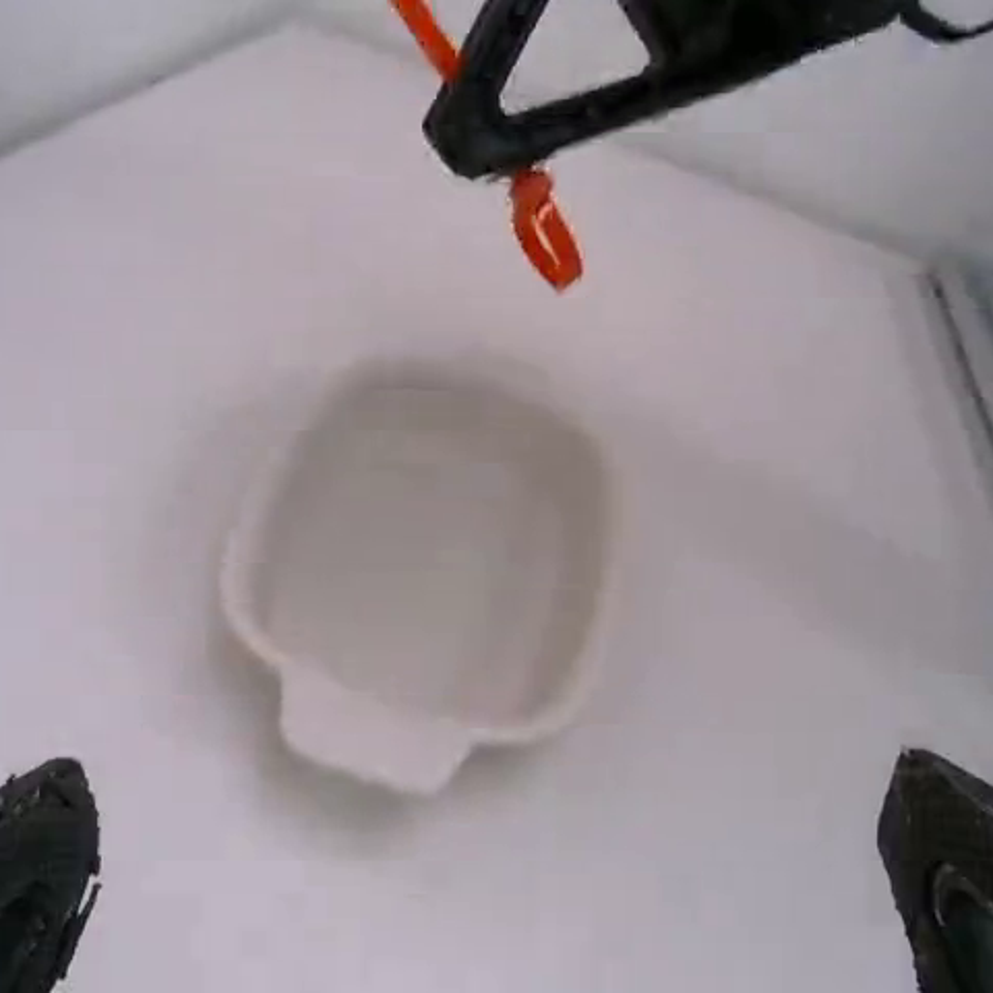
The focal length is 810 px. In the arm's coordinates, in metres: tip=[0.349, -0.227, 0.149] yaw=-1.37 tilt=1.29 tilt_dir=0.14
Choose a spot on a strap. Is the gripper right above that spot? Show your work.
Strap: pixel (526, 205)
Going straight down, the gripper lands: below the image
Gap right in the image: about 0.007 m
Gap up in the image: about 0.150 m
Image right, in the arm's axes = (cos(yaw), sin(yaw)) = (cos(-1.37), sin(-1.37)) = (0.199, -0.980)
Image up, in the arm's axes = (-sin(yaw), cos(yaw)) = (0.980, 0.199)
Move = gap right * image right + gap up * image up = 0.007 * (0.199, -0.980) + 0.150 * (0.980, 0.199) = (0.148, 0.023) m
Goal = tip + move = (0.349, -0.227) + (0.148, 0.023) = (0.497, -0.204) m
Length of the move = sqrt(0.148^2 + 0.023^2) = 0.150 m
Lined up (within 0.02 m)? 0.150 >= 0.02, so no
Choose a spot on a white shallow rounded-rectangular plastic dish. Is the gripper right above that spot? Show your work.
White shallow rounded-rectangular plastic dish: pixel (416, 578)
Going straight down, the gripper lands: below the image
Gap right in the image: about 0.006 m
Gap up in the image: about 0.192 m
Image right, in the arm's axes = (cos(yaw), sin(yaw)) = (cos(-1.37), sin(-1.37)) = (0.199, -0.980)
Image up, in the arm's axes = (-sin(yaw), cos(yaw)) = (0.980, 0.199)
Move = gap right * image right + gap up * image up = 0.006 * (0.199, -0.980) + 0.192 * (0.980, 0.199) = (0.189, 0.032) m
Goal = tip + move = (0.349, -0.227) + (0.189, 0.032) = (0.538, -0.195) m
Length of the move = sqrt(0.189^2 + 0.032^2) = 0.192 m
Lined up (within 0.02 m)? 0.192 >= 0.02, so no
